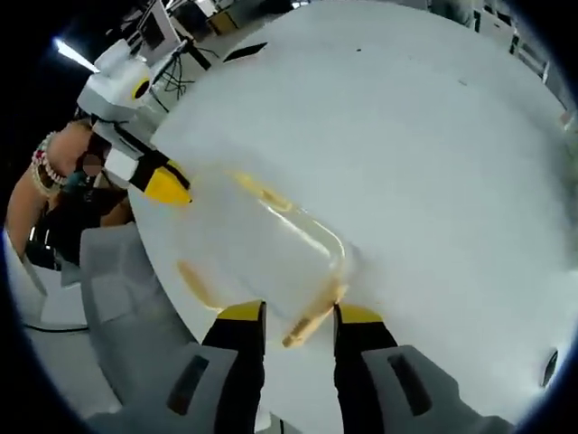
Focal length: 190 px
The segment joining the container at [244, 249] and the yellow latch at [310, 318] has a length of 5 inches.
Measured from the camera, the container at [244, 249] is 9 inches away.
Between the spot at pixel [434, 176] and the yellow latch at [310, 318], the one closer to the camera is the yellow latch at [310, 318].
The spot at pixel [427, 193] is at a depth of 7 inches.
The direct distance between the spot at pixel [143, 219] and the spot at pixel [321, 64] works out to 20 inches.
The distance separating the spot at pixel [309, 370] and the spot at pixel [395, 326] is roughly 4 inches.
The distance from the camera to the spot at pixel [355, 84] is 9 inches.
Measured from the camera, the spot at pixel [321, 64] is 10 inches away.
